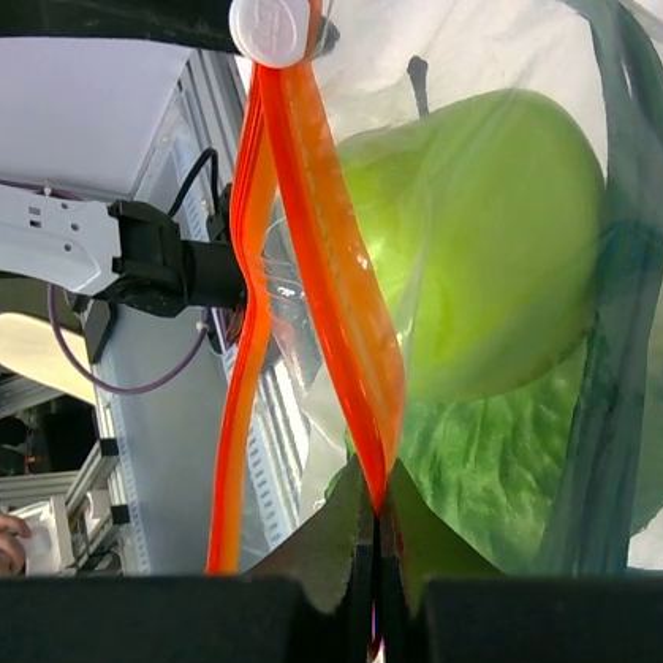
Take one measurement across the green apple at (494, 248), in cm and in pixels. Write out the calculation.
True span ~ 8.1 cm
Endpoints: (451, 105), (534, 379)
Span in pixels = sqrt((534 - 451)**2 + (379 - 105)**2) = 286 px
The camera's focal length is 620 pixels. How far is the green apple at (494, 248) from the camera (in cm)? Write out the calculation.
Depth = focal length * true span / span in pixels = 620 * 8.1 / 286 = 17.6 cm
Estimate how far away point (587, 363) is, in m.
0.178
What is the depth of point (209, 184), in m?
0.679
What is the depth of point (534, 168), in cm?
17.3
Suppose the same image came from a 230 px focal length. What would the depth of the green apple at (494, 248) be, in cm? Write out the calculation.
Depth = focal length * true span / span in pixels = 230 * 8.1 / 286 = 6.5 cm
